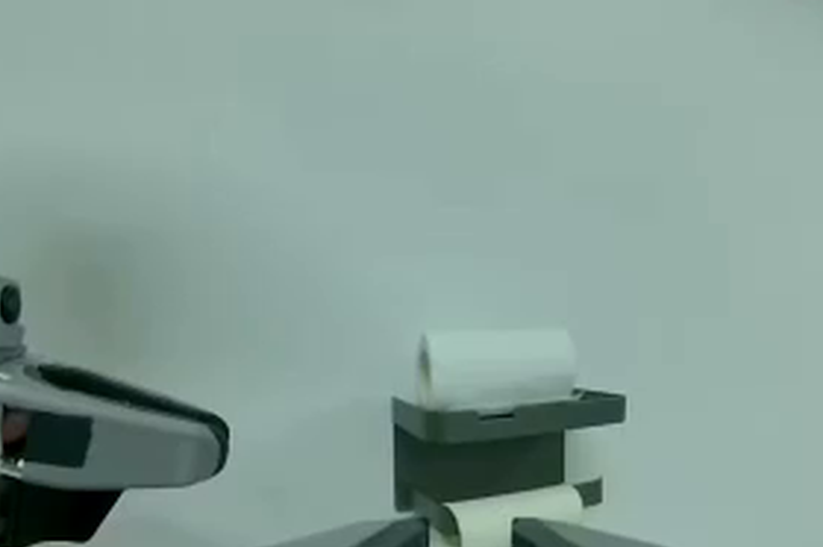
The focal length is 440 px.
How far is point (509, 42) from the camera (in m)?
0.41
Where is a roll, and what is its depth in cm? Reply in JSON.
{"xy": [498, 366], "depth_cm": 29.9}
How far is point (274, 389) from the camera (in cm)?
30.9
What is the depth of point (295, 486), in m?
0.31
